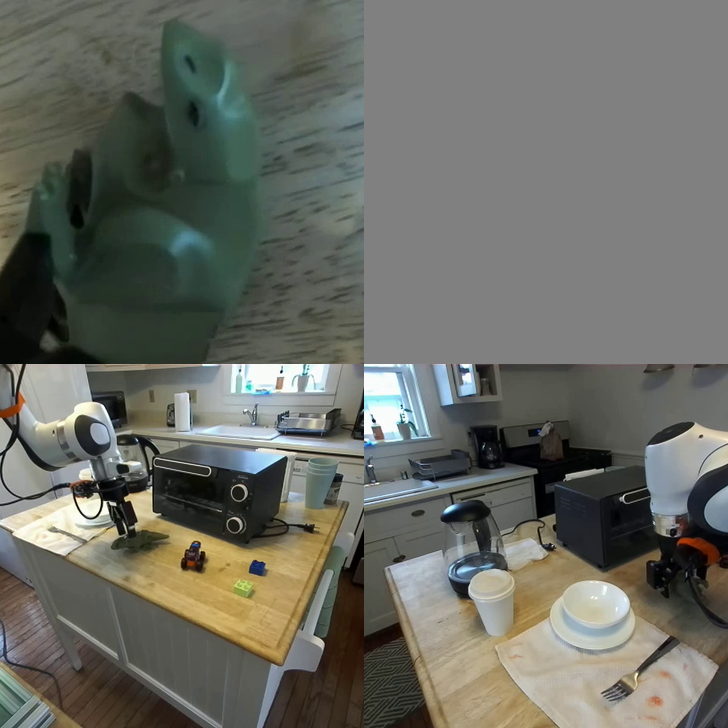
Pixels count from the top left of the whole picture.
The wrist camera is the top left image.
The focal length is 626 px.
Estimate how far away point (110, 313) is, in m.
0.161
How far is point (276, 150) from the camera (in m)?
0.177
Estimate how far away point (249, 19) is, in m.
0.167
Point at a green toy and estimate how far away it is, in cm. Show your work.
Location: (158, 245)
Opposite edges: (69, 164), (257, 245)
Apparent size = √((257 - 69)² + (245 - 164)²) = 205 px
Actual size ≈ 5.3 cm
Distance from the camera = focal length · actual size / apparent size = 626 · 5.3 / 205 = 16.2 cm
